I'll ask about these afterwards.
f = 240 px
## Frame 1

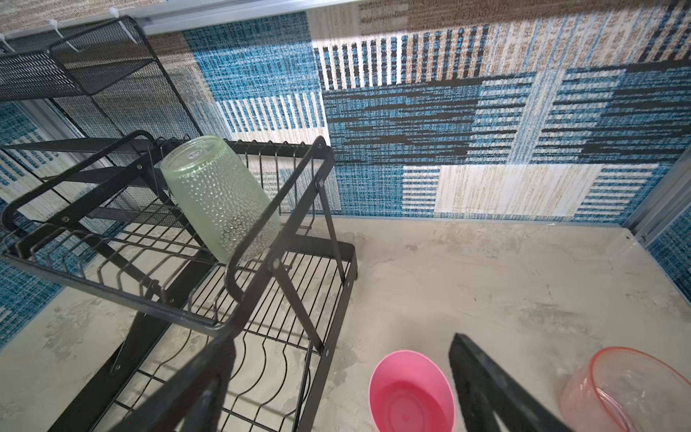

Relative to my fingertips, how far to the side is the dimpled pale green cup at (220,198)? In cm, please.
left by 9.9
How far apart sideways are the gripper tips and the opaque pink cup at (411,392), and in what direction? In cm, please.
right by 9.2
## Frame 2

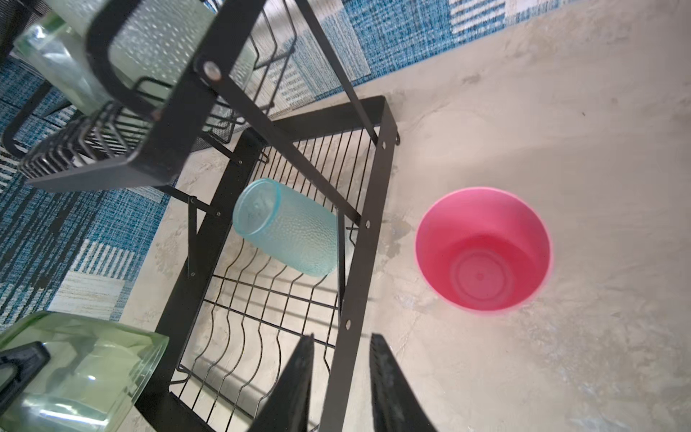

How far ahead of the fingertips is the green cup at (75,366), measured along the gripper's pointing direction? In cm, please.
4.7
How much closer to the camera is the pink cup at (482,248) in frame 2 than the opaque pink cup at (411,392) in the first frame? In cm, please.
6.9
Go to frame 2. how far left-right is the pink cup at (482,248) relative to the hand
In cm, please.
right by 14.3
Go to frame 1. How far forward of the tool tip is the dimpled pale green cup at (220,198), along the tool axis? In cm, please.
12.7
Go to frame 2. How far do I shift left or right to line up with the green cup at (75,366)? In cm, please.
left by 18.6
